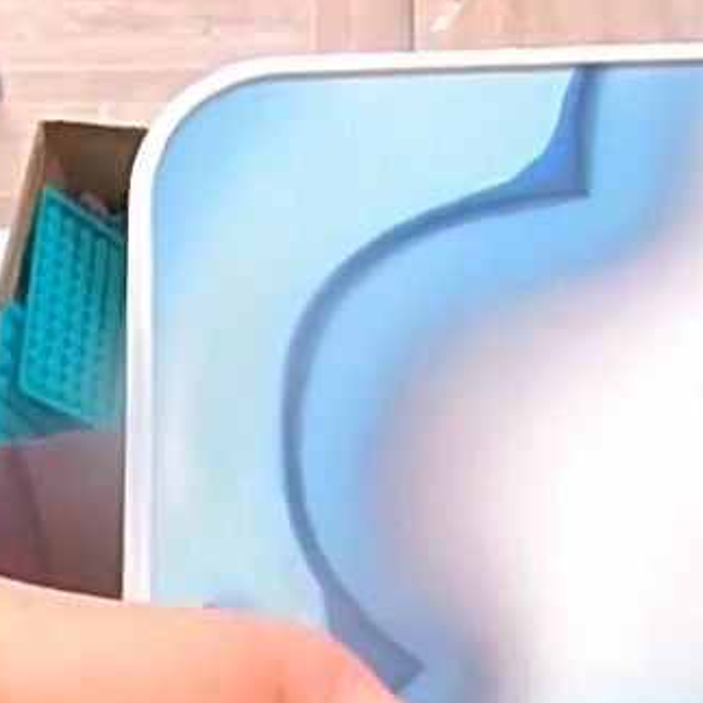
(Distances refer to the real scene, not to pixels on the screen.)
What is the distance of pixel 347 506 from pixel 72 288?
0.531 m

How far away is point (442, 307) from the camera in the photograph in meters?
0.334

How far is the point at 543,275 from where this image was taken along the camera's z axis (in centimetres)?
33.7

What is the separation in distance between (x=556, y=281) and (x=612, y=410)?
1.45 inches

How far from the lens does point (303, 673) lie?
222mm

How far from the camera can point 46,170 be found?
2.618ft

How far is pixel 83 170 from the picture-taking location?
0.825 meters

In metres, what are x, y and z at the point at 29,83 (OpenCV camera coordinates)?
(-0.236, -0.196, 0.964)

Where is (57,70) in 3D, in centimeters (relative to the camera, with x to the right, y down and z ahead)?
(-21.6, -20.6, 96.7)

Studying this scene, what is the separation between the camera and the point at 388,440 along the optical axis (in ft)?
1.061

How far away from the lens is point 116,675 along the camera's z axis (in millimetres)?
205

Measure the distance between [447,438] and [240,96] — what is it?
0.357 feet

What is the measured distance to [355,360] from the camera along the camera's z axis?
0.330 m

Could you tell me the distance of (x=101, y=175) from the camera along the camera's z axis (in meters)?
0.830

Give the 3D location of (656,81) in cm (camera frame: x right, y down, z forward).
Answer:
(8.2, -7.3, 35.1)

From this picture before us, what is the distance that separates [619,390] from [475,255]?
0.051 metres
